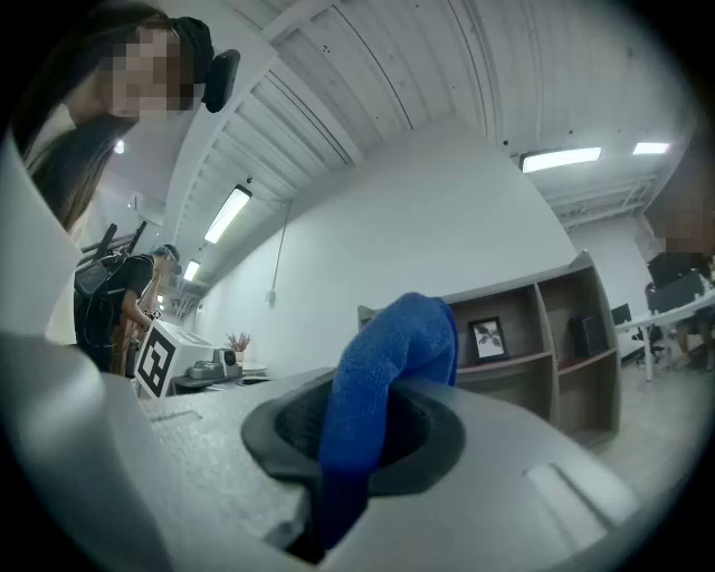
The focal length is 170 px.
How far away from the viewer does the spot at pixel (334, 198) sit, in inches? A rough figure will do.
Approximately 55 in

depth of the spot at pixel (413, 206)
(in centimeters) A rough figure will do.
Approximately 91 cm

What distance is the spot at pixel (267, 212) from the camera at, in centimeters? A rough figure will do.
Approximately 209 cm

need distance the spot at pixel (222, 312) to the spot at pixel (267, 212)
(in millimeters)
Approximately 1598 mm

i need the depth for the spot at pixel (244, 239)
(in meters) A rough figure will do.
Approximately 2.47 m

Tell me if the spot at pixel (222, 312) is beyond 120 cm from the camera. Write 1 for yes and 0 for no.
1

